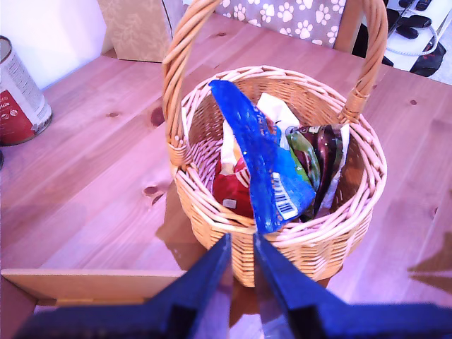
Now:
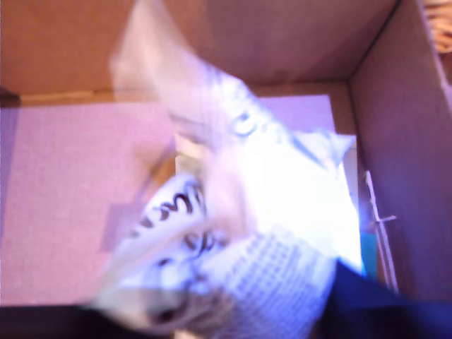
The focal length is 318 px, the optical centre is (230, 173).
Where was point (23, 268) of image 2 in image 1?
out of view
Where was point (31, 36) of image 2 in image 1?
[56, 285]
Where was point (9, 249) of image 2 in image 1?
out of view
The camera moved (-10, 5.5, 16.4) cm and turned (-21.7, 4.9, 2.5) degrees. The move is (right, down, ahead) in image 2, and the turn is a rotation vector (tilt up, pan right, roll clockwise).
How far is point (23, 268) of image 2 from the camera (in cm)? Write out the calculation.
Same point in image 1: out of view, so can't triangulate
Depth by eye ≈ 14.5 cm
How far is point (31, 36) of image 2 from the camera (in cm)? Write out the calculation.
Same point in image 1: (56, 285)
Lens distortion: small
With the camera's turn undone = (56, 285) rotated by (21.7, -4.9, -2.5) degrees = (34, 170)
Disparity in y = 170 − 36 = 134 px
Pixels from centre = 170 − 173 = -3 px
Depth = (focal length × move down − pixels from centre × move ahead) / disparity = (318 × 5.5 − (-3) × 16.4) / 134 = (1749 − (-49.2)) / 134 = 1798.2 / 134 = 13.4 cm
